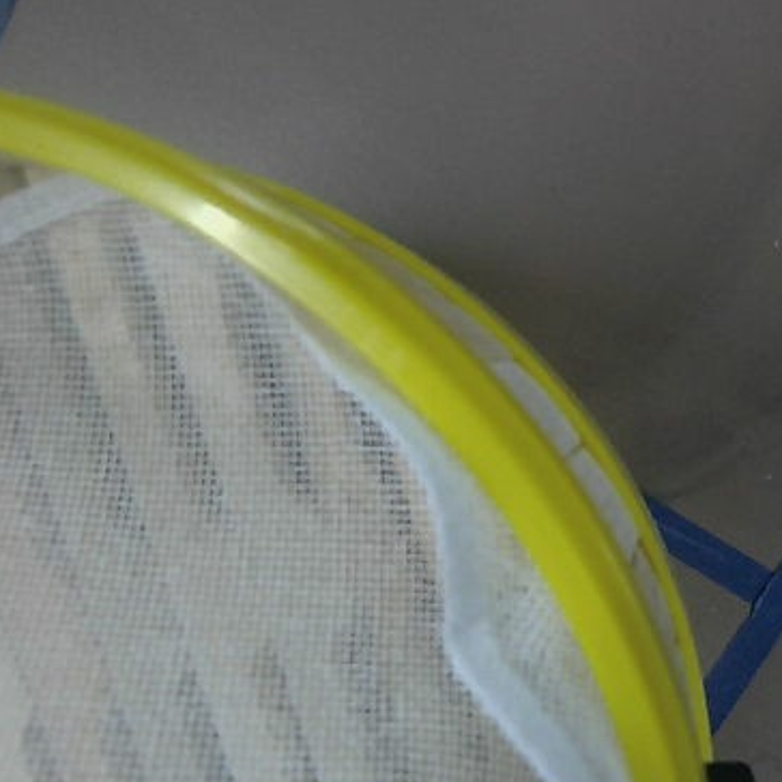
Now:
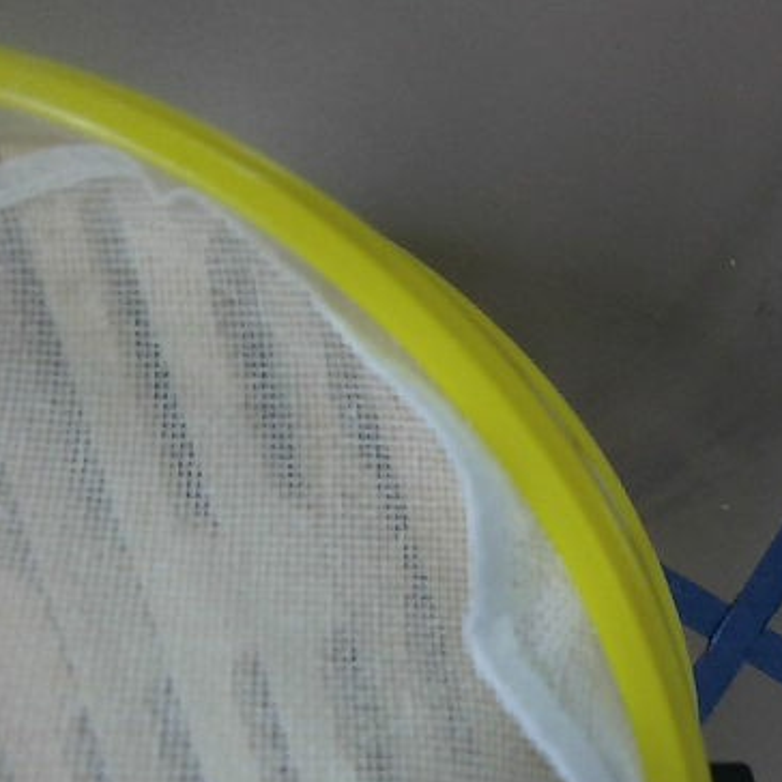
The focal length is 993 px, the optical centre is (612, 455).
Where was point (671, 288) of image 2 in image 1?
[717, 268]
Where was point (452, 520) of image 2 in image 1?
hidden
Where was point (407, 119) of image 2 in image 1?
[468, 108]
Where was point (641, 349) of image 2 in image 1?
[688, 325]
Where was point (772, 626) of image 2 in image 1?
out of view
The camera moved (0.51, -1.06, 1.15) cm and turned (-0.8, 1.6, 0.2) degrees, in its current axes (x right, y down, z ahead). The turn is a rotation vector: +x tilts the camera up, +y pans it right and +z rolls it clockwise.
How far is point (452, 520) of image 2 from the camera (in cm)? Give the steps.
In image 1: hidden, so can't triangulate
Estimated depth: about 17.6 cm
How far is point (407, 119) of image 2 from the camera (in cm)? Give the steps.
In image 1: (468, 108)
Lens distortion: small
Corrected for the turn = (468, 108) rotated by (0.8, -1.6, -0.2) degrees = (438, 91)
Parallax in x = 438 - 407 = 31 px
Pixels from centre = 438 - 612 = -174 px
Depth = (focal length * move right - pixels from centre * move ahead) / parallax = (993 * 0.51 - (-174) * 1.15) / 31 = (506.43 - (-200.1)) / 31 = 706.53 / 31 = 22.8 cm
